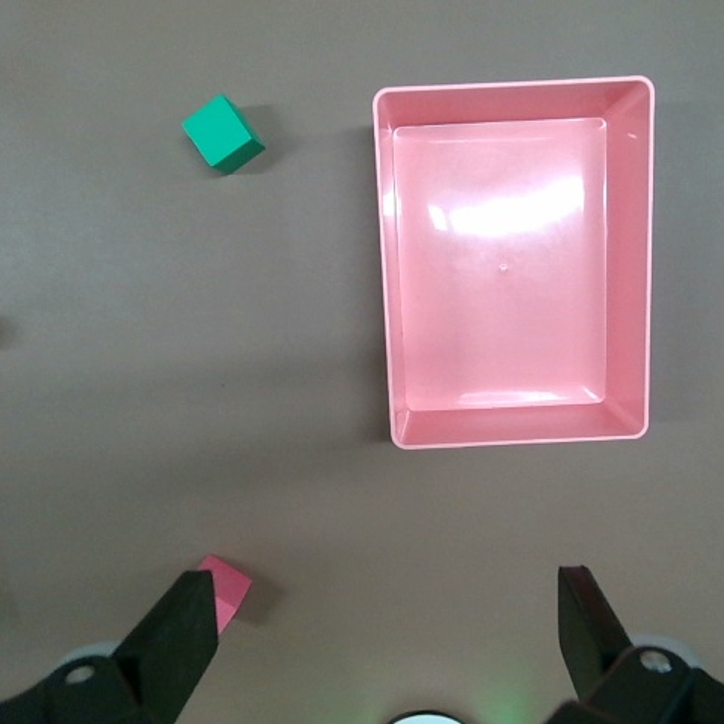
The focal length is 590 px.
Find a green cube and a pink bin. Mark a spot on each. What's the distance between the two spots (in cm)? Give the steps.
Green cube: at (227, 139), depth ≈ 54.9 cm
Pink bin: at (518, 184), depth ≈ 59.6 cm
Offset across the image ≈ 28.4 cm
Depth offset = 59.6 − 54.9 = 4.7 cm
Total distance = √(offset across the image² + depth offset²) = √(28.4² + 4.7²) = 28.8 cm
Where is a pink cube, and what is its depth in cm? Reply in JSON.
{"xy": [233, 584], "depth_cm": 65.2}
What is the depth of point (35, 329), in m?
0.63
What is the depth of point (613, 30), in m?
0.57
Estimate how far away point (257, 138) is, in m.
0.56
